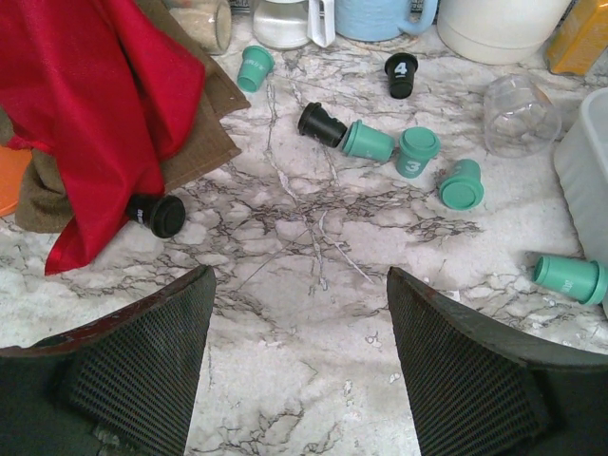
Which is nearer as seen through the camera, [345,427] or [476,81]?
[345,427]

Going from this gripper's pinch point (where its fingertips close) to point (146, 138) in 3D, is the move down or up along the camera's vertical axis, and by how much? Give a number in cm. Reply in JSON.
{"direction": "up", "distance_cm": 9.4}

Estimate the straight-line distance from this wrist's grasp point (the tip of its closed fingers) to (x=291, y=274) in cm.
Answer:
15.6

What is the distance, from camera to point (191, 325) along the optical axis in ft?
0.386

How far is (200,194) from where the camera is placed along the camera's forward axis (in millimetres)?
342

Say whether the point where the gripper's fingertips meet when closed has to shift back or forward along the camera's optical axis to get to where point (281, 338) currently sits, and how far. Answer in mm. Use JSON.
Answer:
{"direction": "forward", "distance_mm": 128}

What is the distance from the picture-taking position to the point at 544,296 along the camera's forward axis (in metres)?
0.297

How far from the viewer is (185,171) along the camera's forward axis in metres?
0.351

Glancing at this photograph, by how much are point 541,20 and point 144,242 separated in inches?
18.58

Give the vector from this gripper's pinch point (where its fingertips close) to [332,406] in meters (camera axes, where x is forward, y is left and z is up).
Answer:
(0.105, -0.026, -0.104)

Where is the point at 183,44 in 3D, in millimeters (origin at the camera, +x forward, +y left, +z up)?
(379, 123, 190)

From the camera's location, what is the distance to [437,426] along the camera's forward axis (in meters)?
0.095

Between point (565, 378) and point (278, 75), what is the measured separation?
0.434 m

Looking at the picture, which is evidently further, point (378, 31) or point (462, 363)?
point (378, 31)

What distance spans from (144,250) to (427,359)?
0.269 metres

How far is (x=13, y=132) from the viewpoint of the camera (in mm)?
336

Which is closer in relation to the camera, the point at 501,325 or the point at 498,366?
the point at 498,366

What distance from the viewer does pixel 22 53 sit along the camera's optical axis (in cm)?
30.2

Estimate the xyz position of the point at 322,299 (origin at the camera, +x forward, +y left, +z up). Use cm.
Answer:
(29.4, -1.5, -5.5)

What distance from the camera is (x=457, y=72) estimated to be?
440mm

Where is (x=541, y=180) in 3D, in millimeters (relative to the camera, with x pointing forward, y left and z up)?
(361, -233, 48)

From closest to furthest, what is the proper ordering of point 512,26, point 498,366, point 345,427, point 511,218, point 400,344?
1. point 498,366
2. point 400,344
3. point 345,427
4. point 511,218
5. point 512,26

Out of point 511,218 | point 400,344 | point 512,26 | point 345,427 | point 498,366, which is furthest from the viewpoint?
point 512,26

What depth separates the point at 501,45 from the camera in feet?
1.383

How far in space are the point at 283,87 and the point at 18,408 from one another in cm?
41.3

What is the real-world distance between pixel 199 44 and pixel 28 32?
204 millimetres

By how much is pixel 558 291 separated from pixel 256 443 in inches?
10.13
